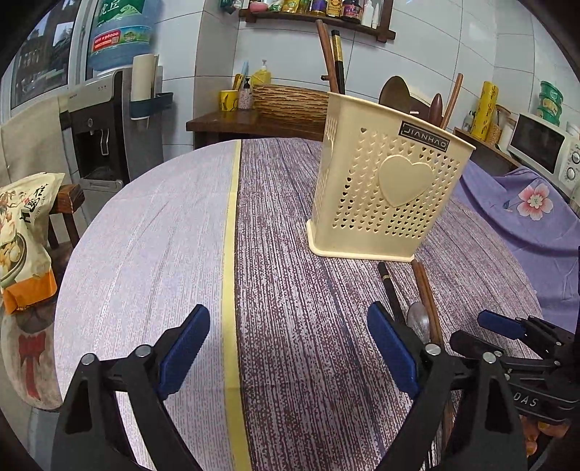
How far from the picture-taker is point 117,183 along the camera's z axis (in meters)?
0.612

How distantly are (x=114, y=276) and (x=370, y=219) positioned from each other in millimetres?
256

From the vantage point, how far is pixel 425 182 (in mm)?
169

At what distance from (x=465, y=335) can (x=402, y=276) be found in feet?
0.346

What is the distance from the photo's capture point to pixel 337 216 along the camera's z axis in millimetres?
198

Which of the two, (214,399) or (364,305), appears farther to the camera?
(364,305)

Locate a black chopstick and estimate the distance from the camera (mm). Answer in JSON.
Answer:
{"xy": [390, 290], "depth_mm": 197}

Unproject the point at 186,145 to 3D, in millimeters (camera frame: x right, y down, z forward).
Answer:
(-437, -413, 801)

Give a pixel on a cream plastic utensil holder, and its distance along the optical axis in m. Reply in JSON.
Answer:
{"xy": [388, 192], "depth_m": 0.177}

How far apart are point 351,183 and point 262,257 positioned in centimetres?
10.8

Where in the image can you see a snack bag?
(22, 236)

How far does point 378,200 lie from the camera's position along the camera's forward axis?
7.30 inches

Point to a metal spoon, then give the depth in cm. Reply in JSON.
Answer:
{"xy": [417, 319], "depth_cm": 16.5}

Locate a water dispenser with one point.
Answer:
[98,134]

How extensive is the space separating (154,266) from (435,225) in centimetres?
40.4

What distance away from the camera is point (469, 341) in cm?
11.4

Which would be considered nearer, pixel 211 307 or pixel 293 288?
pixel 211 307

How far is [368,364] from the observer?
0.143 meters

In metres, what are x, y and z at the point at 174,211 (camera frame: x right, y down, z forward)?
(-0.144, -0.040, 0.249)

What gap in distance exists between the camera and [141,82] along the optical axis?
0.442m

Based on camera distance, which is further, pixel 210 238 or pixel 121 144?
pixel 121 144

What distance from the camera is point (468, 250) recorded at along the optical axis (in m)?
0.281
